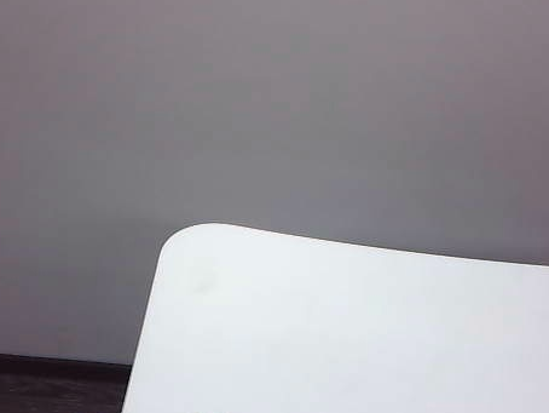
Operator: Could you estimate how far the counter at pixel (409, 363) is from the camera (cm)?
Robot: approximately 38.6 cm
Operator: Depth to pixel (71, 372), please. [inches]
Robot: approximately 46.1 in
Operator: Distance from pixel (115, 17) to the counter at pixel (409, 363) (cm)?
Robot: approximately 61.3 cm
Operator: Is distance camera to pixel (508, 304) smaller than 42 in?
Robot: yes
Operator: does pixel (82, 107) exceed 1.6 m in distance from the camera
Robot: no
